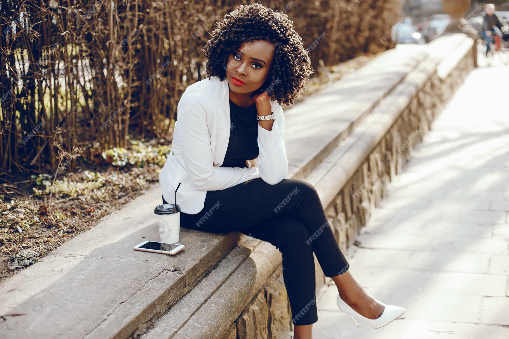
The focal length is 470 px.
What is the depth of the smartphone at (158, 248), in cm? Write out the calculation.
Edge pixels: (136, 245), (181, 250)
Physical size parallel to the image plane ≈ 20.7 cm
Size in the image = √((181 - 136)² + (250 - 245)²) = 45 px
Distance = focal length · physical size / size in the image = 470 · 20.7 / 45 = 216.2 cm
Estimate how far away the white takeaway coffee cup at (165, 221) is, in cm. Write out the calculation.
Edge pixels: (167, 203), (167, 243)
Physical size parallel to the image plane ≈ 18.3 cm
Size in the image = 243 - 203 = 40 px
Distance = focal length · physical size / size in the image = 470 · 18.3 / 40 = 215.0 cm
